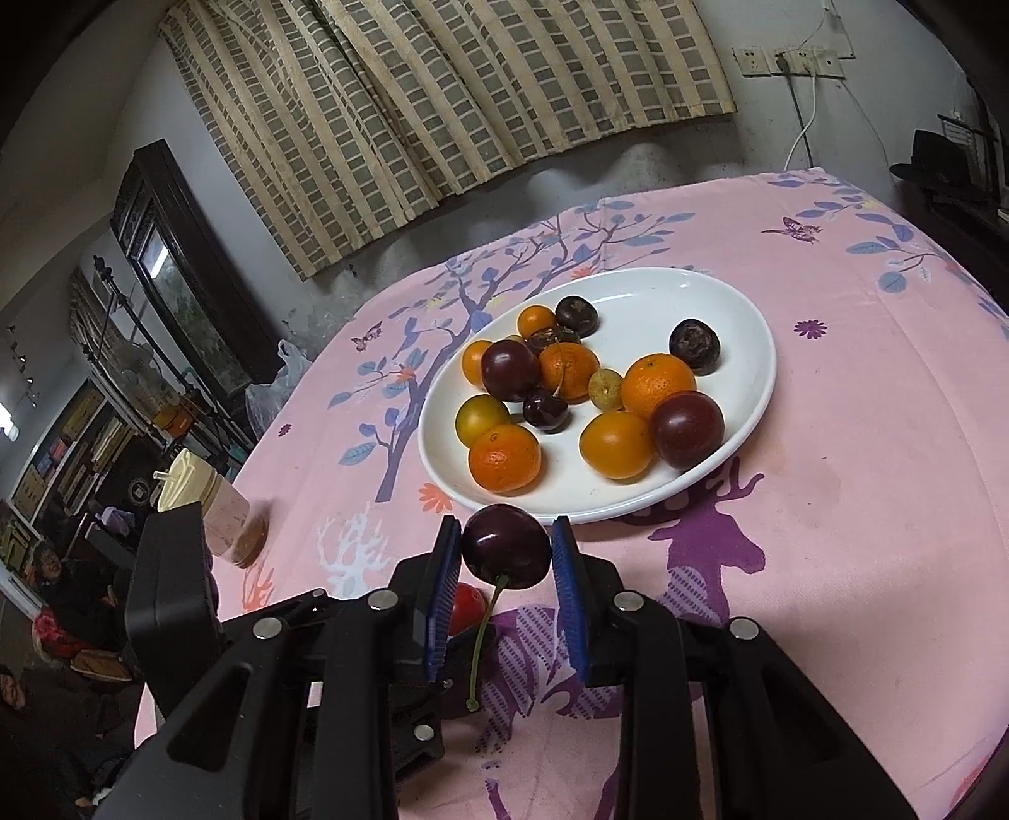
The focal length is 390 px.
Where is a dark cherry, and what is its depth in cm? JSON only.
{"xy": [506, 547], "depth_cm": 11.5}
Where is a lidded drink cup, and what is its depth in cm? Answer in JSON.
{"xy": [207, 505], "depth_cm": 28.7}
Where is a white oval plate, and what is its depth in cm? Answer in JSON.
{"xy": [750, 379], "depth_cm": 19.5}
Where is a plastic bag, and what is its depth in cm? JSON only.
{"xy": [277, 385], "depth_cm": 117.4}
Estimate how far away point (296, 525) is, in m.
0.327
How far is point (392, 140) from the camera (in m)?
0.710
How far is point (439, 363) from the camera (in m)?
0.403
